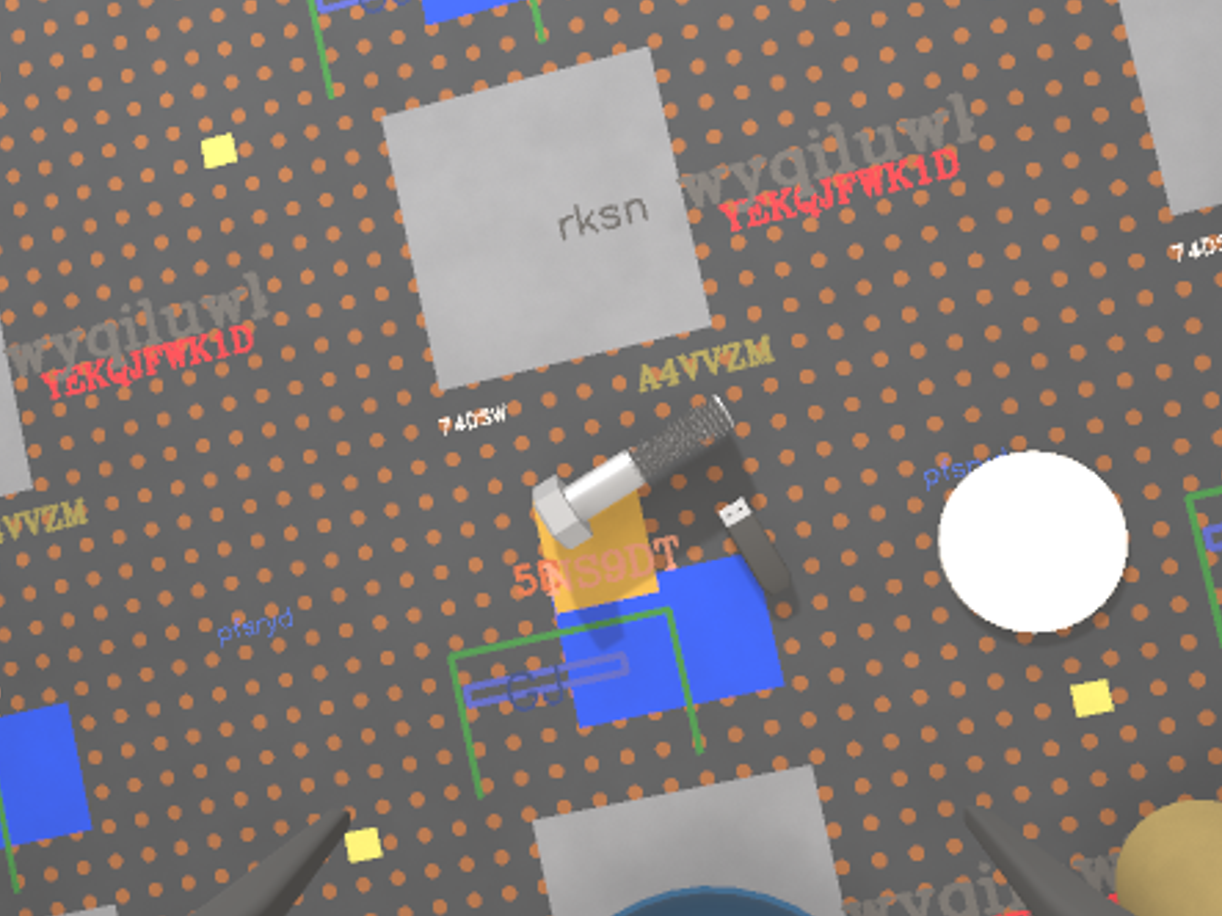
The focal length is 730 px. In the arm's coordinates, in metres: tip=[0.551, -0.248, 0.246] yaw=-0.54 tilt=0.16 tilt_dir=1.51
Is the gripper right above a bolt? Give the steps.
Bolt: at (622, 473)
Going straight down, the gripper lands at: (693, 616)
Error right in the picture ≈ -0.033 m
Error up in the picture ≈ 0.072 m
Picture right, in the arm's axes = (cos(yaw), sin(yaw)) = (cos(-0.54), sin(-0.54)) = (0.858, -0.514)
Picture up, in the arm's axes = (-sin(yaw), cos(yaw)) = (0.514, 0.858)
Move = error right · picture right + error up · picture up = -0.033 · (0.858, -0.514) + 0.072 · (0.514, 0.858) = (0.009, 0.079) m
Goal = tip + move = (0.551, -0.248) + (0.009, 0.079) = (0.560, -0.169) m
Distance to move = √(0.009² + 0.079²) = 0.080 m
Lined up (within 0.02 m)? 0.080 ≥ 0.02, so no
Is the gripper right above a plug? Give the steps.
Plug: at (757, 547)
Going straight down, the gripper lands at: (693, 616)
Error right in the picture ≈ 0.032 m
Error up in the picture ≈ 0.036 m
Picture right, in the arm's axes = (cos(yaw), sin(yaw)) = (cos(-0.54), sin(-0.54)) = (0.858, -0.514)
Picture up, in the arm's axes = (-sin(yaw), cos(yaw)) = (0.514, 0.858)
Move = error right · picture right + error up · picture up = 0.032 · (0.858, -0.514) + 0.036 · (0.514, 0.858) = (0.046, 0.014) m
Goal = tip + move = (0.551, -0.248) + (0.046, 0.014) = (0.597, -0.234) m
Distance to move = √(0.046² + 0.014²) = 0.048 m
Lined up (within 0.02 m)? 0.048 ≥ 0.02, so no
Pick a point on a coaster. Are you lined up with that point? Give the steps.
Coaster: at (1033, 542)
Going straight down, the gripper lands at: (693, 616)
Error right in the picture ≈ 0.168 m
Error up in the picture ≈ 0.037 m
Picture right, in the arm's axes = (cos(yaw), sin(yaw)) = (cos(-0.54), sin(-0.54)) = (0.858, -0.514)
Picture up, in the arm's axes = (-sin(yaw), cos(yaw)) = (0.514, 0.858)
Move = error right · picture right + error up · picture up = 0.168 · (0.858, -0.514) + 0.037 · (0.514, 0.858) = (0.163, -0.055) m
Goal = tip + move = (0.551, -0.248) + (0.163, -0.055) = (0.714, -0.303) m
Distance to move = √(0.163² + (-0.055)²) = 0.172 m
Lined up (within 0.02 m)? 0.172 ≥ 0.02, so no
